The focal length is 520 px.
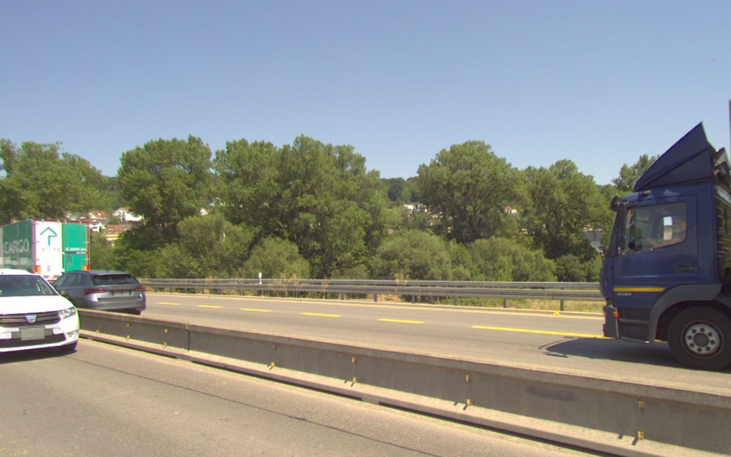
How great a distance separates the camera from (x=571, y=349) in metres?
8.51

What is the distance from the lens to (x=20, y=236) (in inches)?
1115

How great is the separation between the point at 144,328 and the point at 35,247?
70.7 ft

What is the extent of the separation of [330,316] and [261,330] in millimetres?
3511

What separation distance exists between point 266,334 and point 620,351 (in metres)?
6.92

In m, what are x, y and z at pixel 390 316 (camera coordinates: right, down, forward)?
(0.74, 2.48, 14.94)

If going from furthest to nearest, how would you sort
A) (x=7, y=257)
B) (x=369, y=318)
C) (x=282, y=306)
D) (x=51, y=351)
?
(x=7, y=257) > (x=282, y=306) > (x=369, y=318) > (x=51, y=351)

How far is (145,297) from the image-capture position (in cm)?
1440

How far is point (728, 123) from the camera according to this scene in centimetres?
694

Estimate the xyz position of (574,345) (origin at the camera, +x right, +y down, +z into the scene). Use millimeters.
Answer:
(3641, 1967, 8784)

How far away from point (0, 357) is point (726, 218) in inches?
442

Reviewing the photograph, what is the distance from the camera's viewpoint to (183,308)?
1903cm

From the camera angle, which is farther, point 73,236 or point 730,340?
point 73,236

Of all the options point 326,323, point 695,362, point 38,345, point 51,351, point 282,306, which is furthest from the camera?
point 282,306

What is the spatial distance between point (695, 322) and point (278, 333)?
306 inches

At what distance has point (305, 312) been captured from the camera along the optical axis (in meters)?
16.6

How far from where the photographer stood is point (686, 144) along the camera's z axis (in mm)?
7218

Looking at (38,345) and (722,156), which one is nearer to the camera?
(722,156)

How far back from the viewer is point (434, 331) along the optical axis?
430 inches

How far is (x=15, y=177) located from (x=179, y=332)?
296ft

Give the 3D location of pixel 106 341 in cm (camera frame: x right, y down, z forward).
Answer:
(-502, 215, 1022)

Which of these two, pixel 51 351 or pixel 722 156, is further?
pixel 51 351

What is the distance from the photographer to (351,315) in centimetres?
1516
